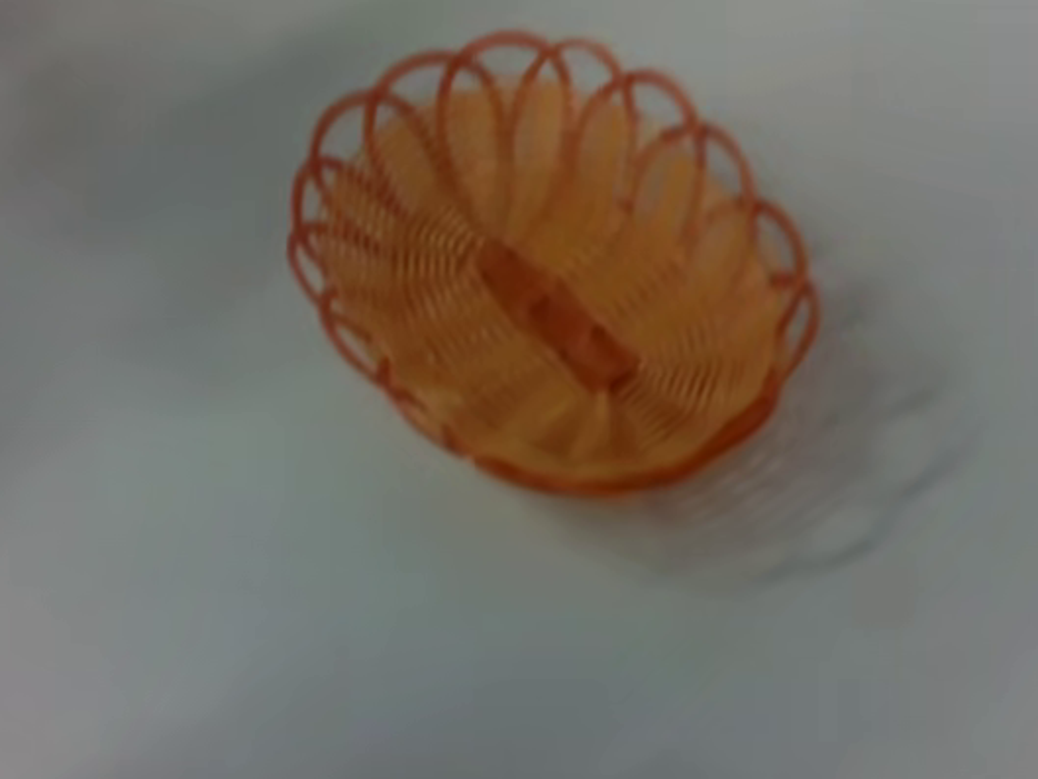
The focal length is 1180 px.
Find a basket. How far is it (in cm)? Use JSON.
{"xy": [554, 295], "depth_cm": 44.7}
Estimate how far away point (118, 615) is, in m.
0.418
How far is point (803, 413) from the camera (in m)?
0.409
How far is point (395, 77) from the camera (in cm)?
50.2
